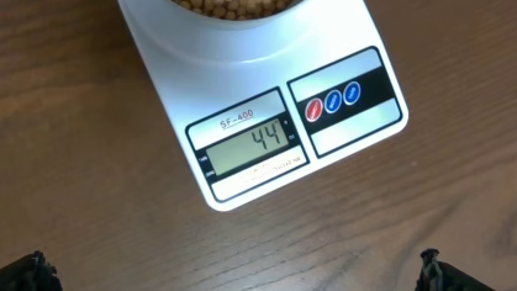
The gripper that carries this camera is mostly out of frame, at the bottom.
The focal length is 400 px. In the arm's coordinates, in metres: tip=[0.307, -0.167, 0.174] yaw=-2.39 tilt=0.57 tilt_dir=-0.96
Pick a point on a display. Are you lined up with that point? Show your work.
Display: pixel (259, 141)
Going straight down, the gripper lands at: (213, 218)
Offset right in the image ≈ 0.028 m
Offset up in the image ≈ 0.052 m
Image right, in the arm's axes = (cos(yaw), sin(yaw)) = (cos(-2.39), sin(-2.39)) = (-0.731, -0.683)
Image up, in the arm's axes = (-sin(yaw), cos(yaw)) = (0.683, -0.731)
Move = offset right × image right + offset up × image up = 0.028 × (-0.731, -0.683) + 0.052 × (0.683, -0.731) = (0.015, -0.057) m
Target = tip + move = (0.307, -0.167) + (0.015, -0.057) = (0.322, -0.224) m
Length of the move = √(0.015² + (-0.057)²) = 0.059 m
Lined up (within 0.02 m)? 0.059 ≥ 0.02, so no
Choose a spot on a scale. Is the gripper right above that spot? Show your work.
Scale: pixel (279, 90)
Going straight down, the gripper lands at: (213, 218)
Offset right in the image ≈ 0.040 m
Offset up in the image ≈ 0.086 m
Image right, in the arm's axes = (cos(yaw), sin(yaw)) = (cos(-2.39), sin(-2.39)) = (-0.731, -0.683)
Image up, in the arm's axes = (-sin(yaw), cos(yaw)) = (0.683, -0.731)
Move = offset right × image right + offset up × image up = 0.040 × (-0.731, -0.683) + 0.086 × (0.683, -0.731) = (0.029, -0.090) m
Target = tip + move = (0.307, -0.167) + (0.029, -0.090) = (0.336, -0.257) m
Length of the move = √(0.029² + (-0.090)²) = 0.095 m
Lined up (within 0.02 m)? 0.095 ≥ 0.02, so no
